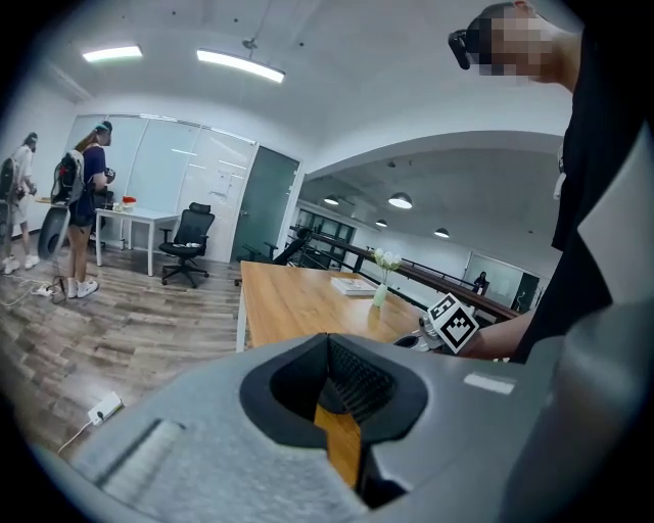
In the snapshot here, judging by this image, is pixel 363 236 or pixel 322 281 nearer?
pixel 322 281

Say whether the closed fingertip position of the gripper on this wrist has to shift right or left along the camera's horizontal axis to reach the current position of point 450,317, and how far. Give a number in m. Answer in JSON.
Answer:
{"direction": "right", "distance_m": 0.203}

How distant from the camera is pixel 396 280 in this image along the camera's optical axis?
21.815 feet

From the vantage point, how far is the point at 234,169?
2.351m

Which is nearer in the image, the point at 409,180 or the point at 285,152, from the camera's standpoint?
the point at 285,152

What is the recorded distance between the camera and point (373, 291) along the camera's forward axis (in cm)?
95.7

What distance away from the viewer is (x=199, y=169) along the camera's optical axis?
79.49 inches

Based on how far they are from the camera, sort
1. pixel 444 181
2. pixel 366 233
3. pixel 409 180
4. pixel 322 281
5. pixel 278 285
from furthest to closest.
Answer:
pixel 366 233 > pixel 409 180 > pixel 444 181 > pixel 322 281 > pixel 278 285

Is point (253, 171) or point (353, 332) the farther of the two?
point (253, 171)

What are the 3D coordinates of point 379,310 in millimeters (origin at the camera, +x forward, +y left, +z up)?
(768, -282, -270)

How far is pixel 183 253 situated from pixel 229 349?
4.398 ft

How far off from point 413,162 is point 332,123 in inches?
77.33

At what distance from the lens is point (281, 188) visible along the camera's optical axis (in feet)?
9.662

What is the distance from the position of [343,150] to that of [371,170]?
6.849 ft

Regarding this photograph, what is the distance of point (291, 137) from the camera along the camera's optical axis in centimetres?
266.7

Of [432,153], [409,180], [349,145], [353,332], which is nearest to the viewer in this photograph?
[353,332]

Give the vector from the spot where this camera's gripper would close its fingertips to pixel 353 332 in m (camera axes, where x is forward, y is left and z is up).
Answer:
(0.412, -0.089, -0.213)

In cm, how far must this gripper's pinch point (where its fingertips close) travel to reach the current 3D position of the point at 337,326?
46.7

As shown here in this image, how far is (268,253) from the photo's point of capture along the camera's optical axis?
320.7 cm

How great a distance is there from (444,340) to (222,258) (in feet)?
11.003

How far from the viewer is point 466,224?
388.0 cm

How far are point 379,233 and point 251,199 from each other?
4.758 m

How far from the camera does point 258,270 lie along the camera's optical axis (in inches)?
32.62

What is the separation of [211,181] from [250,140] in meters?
1.070

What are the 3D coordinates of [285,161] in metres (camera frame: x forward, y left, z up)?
(2.812, 0.836, 2.006)

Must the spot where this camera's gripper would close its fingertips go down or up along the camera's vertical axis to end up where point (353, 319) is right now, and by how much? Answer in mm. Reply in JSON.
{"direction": "down", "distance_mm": 198}

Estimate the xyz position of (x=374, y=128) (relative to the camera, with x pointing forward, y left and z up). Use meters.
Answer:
(1.623, -0.637, 1.734)
